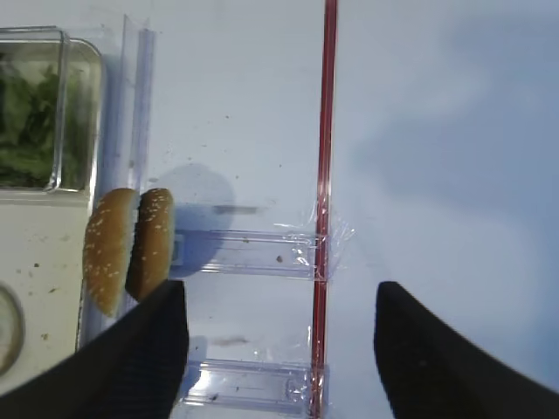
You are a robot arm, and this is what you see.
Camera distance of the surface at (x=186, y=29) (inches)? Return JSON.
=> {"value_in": 15.4}
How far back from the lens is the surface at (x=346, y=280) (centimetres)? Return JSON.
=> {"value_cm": 35.9}
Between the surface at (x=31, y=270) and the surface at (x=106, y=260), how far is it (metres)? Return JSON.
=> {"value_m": 0.161}
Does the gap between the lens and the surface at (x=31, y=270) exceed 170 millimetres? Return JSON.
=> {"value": true}
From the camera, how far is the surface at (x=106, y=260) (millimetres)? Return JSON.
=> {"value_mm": 269}
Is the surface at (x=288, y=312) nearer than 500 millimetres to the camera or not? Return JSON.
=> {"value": true}
